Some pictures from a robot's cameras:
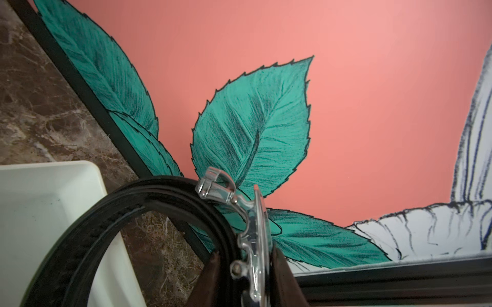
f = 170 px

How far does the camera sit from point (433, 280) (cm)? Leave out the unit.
21.5
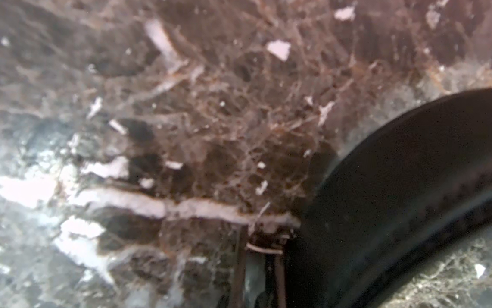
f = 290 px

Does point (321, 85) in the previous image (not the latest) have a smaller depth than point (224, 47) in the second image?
no
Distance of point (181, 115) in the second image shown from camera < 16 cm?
yes
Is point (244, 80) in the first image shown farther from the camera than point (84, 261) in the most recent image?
yes
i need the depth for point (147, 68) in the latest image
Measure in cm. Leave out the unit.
7.0
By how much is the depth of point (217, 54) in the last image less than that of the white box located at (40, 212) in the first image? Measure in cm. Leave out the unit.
8.4
